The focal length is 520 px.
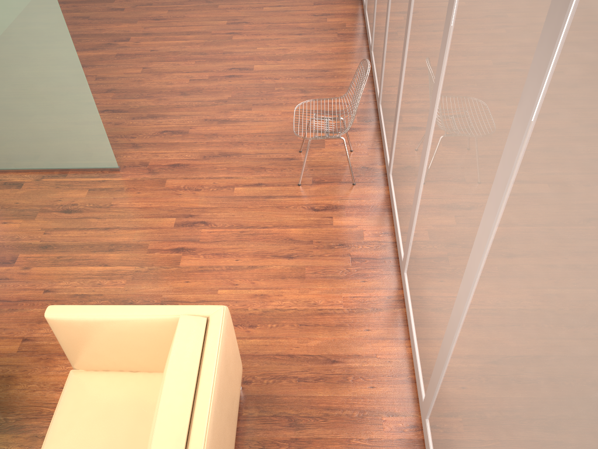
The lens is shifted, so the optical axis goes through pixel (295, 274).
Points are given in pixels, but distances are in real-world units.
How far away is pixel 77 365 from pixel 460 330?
6.19ft

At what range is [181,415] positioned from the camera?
6.64 ft

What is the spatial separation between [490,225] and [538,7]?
0.63 m

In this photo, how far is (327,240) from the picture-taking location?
3772 millimetres

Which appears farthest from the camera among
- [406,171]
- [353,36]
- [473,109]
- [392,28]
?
[353,36]

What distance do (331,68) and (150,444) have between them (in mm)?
4564

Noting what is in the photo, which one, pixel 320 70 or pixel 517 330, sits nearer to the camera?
pixel 517 330

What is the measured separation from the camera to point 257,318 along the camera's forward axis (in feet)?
10.9

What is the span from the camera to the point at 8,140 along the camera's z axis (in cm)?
422

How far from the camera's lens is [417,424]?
2829mm

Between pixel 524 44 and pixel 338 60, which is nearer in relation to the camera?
pixel 524 44

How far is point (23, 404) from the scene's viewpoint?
2994 mm

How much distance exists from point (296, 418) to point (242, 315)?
2.62 ft

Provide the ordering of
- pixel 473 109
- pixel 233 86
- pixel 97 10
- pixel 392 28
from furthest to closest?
pixel 97 10 > pixel 233 86 > pixel 392 28 > pixel 473 109

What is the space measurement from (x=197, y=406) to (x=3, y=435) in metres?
1.52

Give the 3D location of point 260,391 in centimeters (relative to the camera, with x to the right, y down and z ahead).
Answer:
(-20, 68, 299)

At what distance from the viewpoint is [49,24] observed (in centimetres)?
349

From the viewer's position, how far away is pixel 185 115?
493cm

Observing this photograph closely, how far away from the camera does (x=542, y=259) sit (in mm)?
1303

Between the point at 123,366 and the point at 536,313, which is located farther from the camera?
the point at 123,366

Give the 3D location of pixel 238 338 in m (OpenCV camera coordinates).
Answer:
(-0.36, 0.40, 3.24)

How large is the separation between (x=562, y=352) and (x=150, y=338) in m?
1.84

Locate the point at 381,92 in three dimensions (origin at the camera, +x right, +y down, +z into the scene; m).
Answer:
(0.77, -1.63, 4.62)
